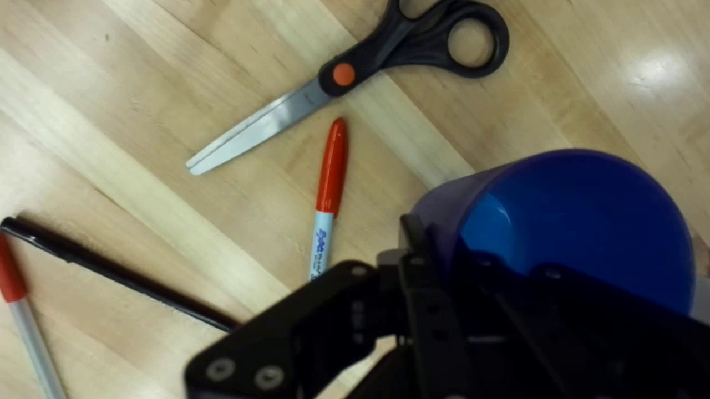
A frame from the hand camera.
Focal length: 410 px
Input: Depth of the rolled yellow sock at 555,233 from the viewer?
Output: The camera can't see the rolled yellow sock from here.
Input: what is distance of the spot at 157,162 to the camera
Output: Roughly 224 millimetres.
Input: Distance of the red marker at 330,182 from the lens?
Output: Roughly 226 millimetres from the viewpoint.
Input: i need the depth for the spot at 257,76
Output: Roughly 216 millimetres.
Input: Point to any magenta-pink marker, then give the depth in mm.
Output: This photo doesn't show any magenta-pink marker.
